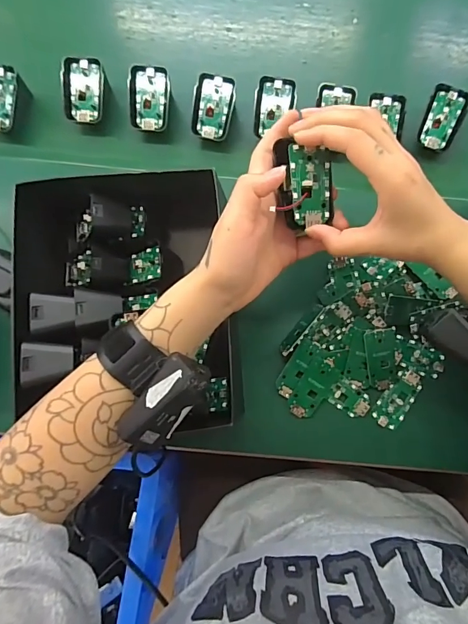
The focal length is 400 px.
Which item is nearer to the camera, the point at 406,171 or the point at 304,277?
the point at 406,171

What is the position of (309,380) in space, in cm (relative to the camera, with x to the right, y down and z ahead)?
(8.3, 7.1, 40.4)

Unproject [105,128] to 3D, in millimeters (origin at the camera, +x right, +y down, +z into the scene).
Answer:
(-141, -216, 497)

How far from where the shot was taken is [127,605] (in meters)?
0.435

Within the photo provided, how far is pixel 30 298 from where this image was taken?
0.392m

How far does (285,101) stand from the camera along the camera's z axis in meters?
0.440

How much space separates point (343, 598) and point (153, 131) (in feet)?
1.599

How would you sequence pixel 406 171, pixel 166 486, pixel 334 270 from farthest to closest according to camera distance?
pixel 166 486 → pixel 334 270 → pixel 406 171

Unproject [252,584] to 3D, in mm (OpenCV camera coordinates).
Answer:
(17, 189, 279)

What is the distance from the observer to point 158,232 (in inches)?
16.28

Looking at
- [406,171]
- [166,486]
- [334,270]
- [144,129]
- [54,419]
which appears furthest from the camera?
[166,486]

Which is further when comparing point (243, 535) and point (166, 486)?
point (166, 486)

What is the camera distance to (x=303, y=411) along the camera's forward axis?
404 millimetres

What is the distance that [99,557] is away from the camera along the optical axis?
1.700 feet

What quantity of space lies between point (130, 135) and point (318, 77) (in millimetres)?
237

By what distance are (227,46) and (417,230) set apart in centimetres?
37.4

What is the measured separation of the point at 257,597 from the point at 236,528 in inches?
8.00

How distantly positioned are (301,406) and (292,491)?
141mm

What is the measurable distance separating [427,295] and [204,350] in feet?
0.801

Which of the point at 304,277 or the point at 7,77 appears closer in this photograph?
the point at 304,277

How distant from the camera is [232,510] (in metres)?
0.478

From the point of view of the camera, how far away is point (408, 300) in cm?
39.1

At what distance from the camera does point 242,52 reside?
492 mm
